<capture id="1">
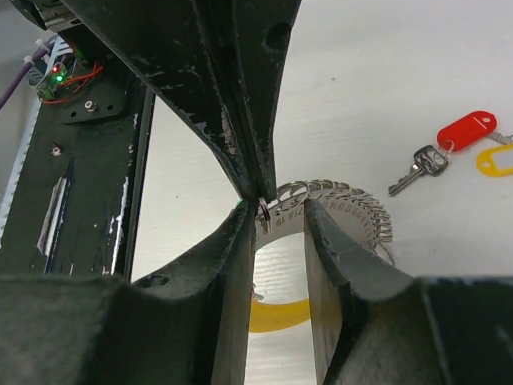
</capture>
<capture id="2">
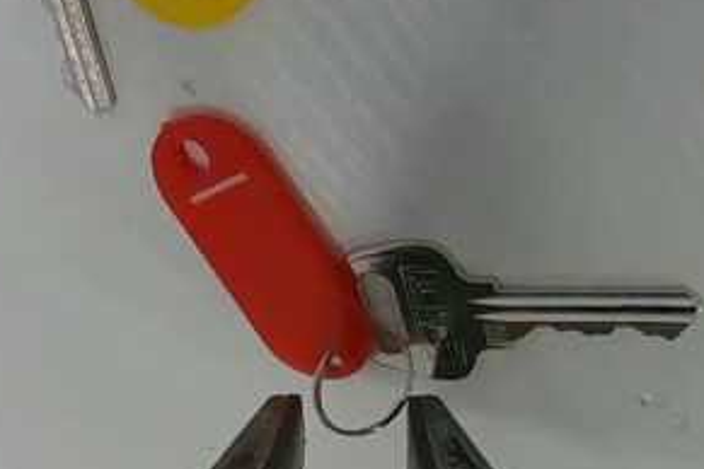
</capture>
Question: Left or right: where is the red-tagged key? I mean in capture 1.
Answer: Right

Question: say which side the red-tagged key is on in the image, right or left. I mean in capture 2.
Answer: Left

